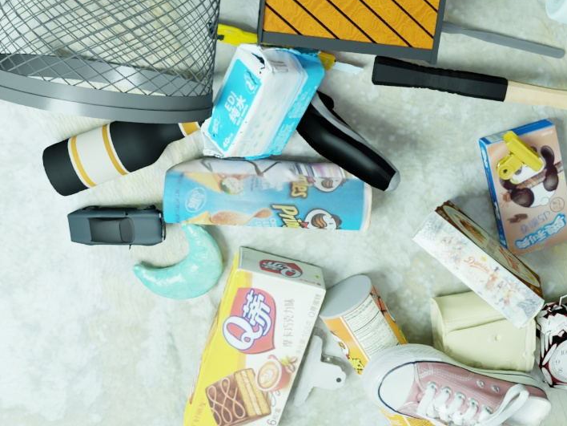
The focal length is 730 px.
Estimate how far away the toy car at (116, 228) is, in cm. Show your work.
Edge pixels: (68, 225), (165, 225)
True size parallel to the image plane ≈ 10.9 cm
Apparent size = 165 - 68 = 97 px
Depth = focal length * true size / apparent size = 730 * 10.9 / 97 = 82.0 cm
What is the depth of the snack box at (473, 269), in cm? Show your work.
Edge pixels: (427, 217), (540, 310)
True size parallel to the image plane ≈ 16.2 cm
Apparent size = sqrt((540 - 427)^2 + (310 - 217)^2) = 146 px
Depth = focal length * true size / apparent size = 730 * 16.2 / 146 = 81.0 cm
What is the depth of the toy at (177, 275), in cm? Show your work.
Edge pixels: (151, 291), (213, 237)
True size parallel to the image plane ≈ 9.6 cm
Apparent size = sqrt((213 - 151)^2 + (291 - 237)^2) = 82 px
Depth = focal length * true size / apparent size = 730 * 9.6 / 82 = 85.5 cm
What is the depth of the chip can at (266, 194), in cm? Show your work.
Edge pixels: (163, 189), (372, 197)
True size parallel to the image plane ≈ 23.5 cm
Apparent size = sqrt((372 - 163)^2 + (197 - 189)^2) = 209 px
Depth = focal length * true size / apparent size = 730 * 23.5 / 209 = 82.1 cm
